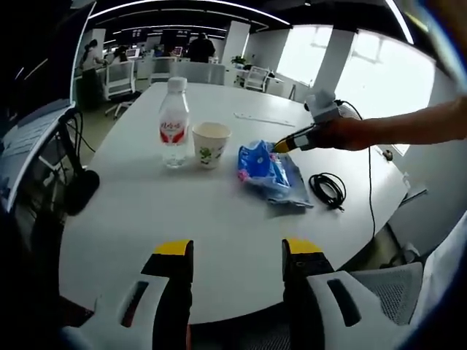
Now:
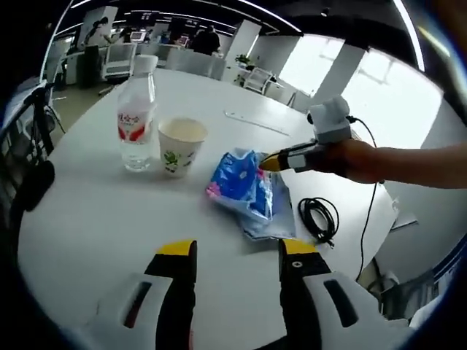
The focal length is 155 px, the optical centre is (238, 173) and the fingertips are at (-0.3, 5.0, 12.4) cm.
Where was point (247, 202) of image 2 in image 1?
[273, 177]
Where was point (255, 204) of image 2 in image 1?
[277, 178]
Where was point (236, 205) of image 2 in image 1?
[264, 180]
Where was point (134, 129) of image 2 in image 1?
[176, 133]
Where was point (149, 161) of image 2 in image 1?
[185, 158]
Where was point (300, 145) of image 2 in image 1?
[303, 129]
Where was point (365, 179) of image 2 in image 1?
[358, 147]
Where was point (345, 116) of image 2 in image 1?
[333, 100]
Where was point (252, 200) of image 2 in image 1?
[275, 176]
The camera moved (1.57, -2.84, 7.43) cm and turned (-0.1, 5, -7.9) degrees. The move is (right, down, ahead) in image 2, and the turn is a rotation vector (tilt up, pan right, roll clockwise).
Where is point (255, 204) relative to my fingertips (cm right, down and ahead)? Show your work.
In image 1: (277, 178)
Lens distortion: small
Corrected for the turn = (277, 178) rotated by (0.1, -5, 7.9) degrees = (262, 182)
Disparity in y = 182 - 204 = -22 px
Pixels from centre = 182 - 173 = 9 px
Depth = (focal length * move down - pixels from centre * move ahead) / disparity = (155 * (-2.84) - 9 * 7.43) / (-22) = (-440.2 - 66.87) / (-22) = -507.07 / (-22) = 23.0 cm
Right of the camera = (x - centre x) * depth / focal length = (255 - 238) * 23.0 / 155 = 2.5 cm
Down from the camera = (y - centre y) * depth / focal length = (204 - 173) * 23.0 / 155 = 4.6 cm
From the fingertips = (right, down, depth) - fingertips = (2.5, 4.6, 23.0) - (-0.3, 5.0, 12.4) = (2.8, -0.4, 10.6) cm
Between the fingers? no
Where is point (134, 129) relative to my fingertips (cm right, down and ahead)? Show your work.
In image 1: (176, 133)
Lens distortion: too large to triangulate
Estimated depth ≈ 15.8 cm
Right of the camera ≈ -13.1 cm
Down from the camera ≈ -5.6 cm
From the fingertips = (right, down, depth) - fingertips = (-13.1, -5.6, 15.8) - (-0.3, 5.0, 12.4) = (-12.8, -10.6, 3.4) cm
Between the fingers? no
